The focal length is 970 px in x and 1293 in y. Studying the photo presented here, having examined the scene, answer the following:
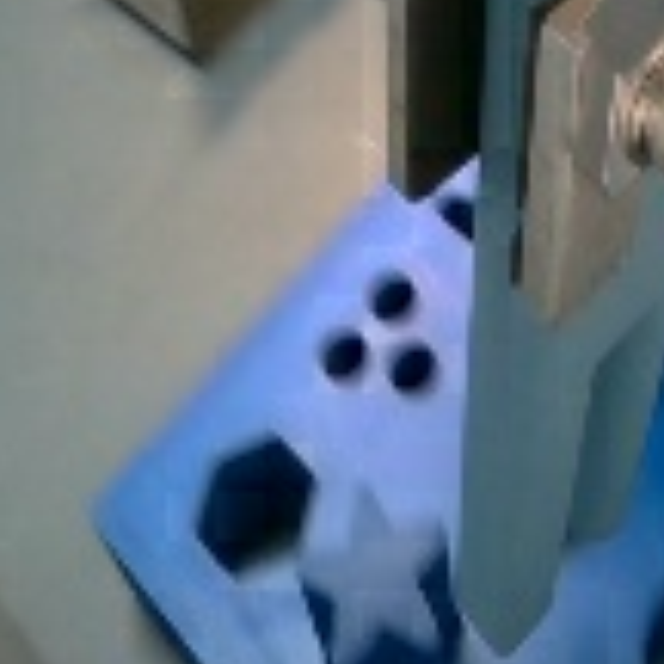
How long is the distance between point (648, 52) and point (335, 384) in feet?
0.839

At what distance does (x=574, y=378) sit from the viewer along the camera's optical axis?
173 mm

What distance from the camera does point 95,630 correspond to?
1.267ft

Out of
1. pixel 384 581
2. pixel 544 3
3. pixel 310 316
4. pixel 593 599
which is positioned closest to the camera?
pixel 544 3

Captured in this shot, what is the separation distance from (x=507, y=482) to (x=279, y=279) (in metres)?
0.274

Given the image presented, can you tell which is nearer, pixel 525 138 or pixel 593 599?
pixel 525 138

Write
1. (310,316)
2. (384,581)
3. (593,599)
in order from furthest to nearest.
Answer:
(310,316)
(593,599)
(384,581)

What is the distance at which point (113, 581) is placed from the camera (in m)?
0.395

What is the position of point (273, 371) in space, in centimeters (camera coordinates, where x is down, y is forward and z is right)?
(1.1, 36.6, -2.1)

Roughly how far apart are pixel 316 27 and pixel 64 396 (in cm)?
20.1

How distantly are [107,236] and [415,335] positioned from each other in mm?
187

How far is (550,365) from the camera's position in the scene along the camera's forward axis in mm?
166

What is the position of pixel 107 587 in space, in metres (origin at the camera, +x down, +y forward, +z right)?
(0.077, 0.394, -0.089)

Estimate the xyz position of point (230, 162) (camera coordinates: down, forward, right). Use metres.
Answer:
(-0.063, 0.492, -0.049)

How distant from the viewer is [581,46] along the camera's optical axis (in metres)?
0.110

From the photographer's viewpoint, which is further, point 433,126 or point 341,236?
point 341,236

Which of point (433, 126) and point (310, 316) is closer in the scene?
point (433, 126)

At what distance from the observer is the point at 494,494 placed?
195 millimetres

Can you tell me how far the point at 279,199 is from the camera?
47.5cm

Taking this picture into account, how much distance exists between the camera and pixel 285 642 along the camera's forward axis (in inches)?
12.40

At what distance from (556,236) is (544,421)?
0.182 ft

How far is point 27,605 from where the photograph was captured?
0.397m

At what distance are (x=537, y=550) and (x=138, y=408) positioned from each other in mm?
264
